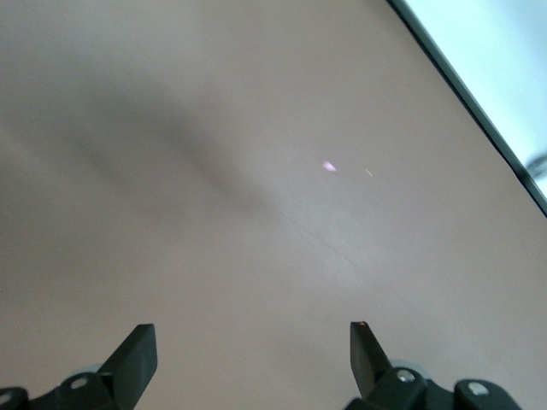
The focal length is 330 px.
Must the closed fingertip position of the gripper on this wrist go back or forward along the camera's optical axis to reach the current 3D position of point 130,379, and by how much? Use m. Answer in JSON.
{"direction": "back", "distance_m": 0.042}

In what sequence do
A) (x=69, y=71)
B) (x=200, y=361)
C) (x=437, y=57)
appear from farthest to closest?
(x=200, y=361) > (x=437, y=57) > (x=69, y=71)

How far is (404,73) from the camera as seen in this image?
1.181 ft

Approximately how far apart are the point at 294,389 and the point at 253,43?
40.2cm

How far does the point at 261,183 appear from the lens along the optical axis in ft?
1.192

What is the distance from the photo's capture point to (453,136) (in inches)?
14.79

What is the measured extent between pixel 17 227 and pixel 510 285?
577 mm

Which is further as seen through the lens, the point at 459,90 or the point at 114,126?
the point at 459,90

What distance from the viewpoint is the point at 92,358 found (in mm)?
374

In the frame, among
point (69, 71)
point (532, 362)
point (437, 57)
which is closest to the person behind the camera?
point (69, 71)

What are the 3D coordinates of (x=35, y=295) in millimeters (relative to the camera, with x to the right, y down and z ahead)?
(-261, 98, 357)

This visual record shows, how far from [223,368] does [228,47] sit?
362mm

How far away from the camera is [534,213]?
0.400 metres

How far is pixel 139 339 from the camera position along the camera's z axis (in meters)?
0.131

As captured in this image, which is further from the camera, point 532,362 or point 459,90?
point 532,362

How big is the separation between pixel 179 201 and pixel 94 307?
155mm

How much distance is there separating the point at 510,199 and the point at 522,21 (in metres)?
0.197

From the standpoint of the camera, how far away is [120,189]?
13.74 inches

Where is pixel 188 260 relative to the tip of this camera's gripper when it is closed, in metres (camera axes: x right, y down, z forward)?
(-0.086, 0.001, 0.204)

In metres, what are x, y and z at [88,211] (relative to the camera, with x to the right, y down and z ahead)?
(-0.199, 0.005, 0.349)

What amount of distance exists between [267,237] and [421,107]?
22.6cm

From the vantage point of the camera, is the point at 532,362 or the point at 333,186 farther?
the point at 532,362

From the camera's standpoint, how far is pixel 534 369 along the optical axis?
1.428ft

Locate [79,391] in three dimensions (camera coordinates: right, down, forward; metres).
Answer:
(-0.059, 0.056, 0.098)

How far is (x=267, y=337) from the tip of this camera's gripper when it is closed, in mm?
248

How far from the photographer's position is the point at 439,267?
40.0 centimetres

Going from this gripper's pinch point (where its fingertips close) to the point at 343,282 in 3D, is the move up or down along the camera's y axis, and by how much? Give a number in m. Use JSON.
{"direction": "down", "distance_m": 0.030}
